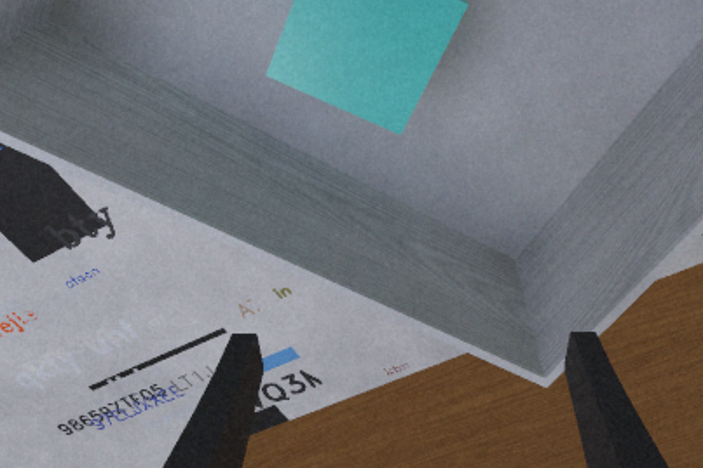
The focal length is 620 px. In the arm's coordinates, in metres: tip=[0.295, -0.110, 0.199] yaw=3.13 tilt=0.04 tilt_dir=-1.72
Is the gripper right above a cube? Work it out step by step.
Cube: pixel (367, 23)
Going straight down, the gripper lands at: (410, 85)
Offset right in the picture ~ -0.014 m
Offset up in the picture ~ 0.043 m
Picture right, in the arm's axes = (cos(yaw), sin(yaw)) = (cos(3.13), sin(3.13)) = (-1.000, 0.012)
Picture up, in the arm's axes = (-sin(yaw), cos(yaw)) = (-0.012, -1.000)
Move = offset right * picture right + offset up * picture up = -0.014 * (-1.000, 0.012) + 0.043 * (-0.012, -1.000) = (0.013, -0.043) m
Goal = tip + move = (0.295, -0.110) + (0.013, -0.043) = (0.308, -0.153) m
Length of the move = sqrt(0.013**2 + (-0.043)**2) = 0.045 m
Lined up (within 0.02 m)? 0.045 >= 0.02, so no
